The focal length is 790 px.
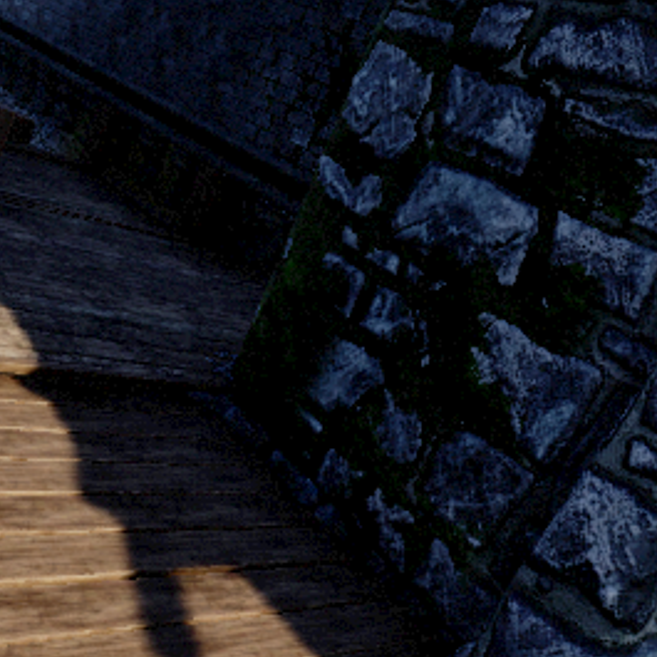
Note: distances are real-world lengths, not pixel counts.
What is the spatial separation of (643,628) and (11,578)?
2809 mm

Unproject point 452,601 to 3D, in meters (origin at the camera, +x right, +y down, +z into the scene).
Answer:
(0.66, 1.45, 4.42)

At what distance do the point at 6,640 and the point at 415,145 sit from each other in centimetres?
358

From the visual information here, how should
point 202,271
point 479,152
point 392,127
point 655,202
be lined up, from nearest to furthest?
point 655,202 → point 479,152 → point 392,127 → point 202,271

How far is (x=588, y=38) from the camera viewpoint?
424 centimetres

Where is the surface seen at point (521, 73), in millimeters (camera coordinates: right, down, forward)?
(1095, -1472, 4524)

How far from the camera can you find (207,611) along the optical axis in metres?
3.81

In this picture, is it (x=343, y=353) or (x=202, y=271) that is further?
(x=202, y=271)

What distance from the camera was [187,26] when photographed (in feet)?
35.2

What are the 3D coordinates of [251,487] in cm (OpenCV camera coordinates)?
(-50, 99, 510)

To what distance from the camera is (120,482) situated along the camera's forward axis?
4.49 m

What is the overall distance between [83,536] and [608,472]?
250 centimetres

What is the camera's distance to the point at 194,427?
553 centimetres

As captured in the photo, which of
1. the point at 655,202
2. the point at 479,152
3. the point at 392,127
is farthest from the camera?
the point at 392,127

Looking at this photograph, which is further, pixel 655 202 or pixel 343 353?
pixel 343 353

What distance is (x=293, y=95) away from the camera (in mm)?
9122

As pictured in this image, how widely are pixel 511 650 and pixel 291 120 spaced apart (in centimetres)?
667

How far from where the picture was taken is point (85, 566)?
3.71m

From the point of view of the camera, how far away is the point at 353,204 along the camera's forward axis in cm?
540

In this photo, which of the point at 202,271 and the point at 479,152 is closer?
the point at 479,152

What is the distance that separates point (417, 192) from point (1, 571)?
316cm

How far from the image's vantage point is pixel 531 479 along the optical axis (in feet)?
13.7

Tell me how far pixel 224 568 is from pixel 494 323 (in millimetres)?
1959
